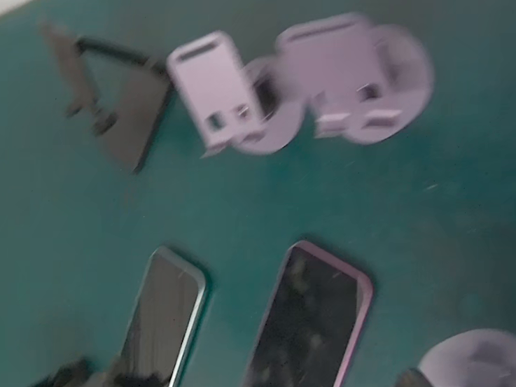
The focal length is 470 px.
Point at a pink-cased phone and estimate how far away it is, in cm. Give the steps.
Position in the image: (301, 355)
Endpoints: (254, 347), (343, 379)
Apparent span = √((343 − 254)² + (379 − 347)²) = 95 px
Real span ≈ 7.3 cm
Distance = focal length × real span / apparent span = 470 × 7.3 / 95 = 36.1 cm
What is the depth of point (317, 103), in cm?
33.0
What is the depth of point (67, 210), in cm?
55.4
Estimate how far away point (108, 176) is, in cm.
52.5
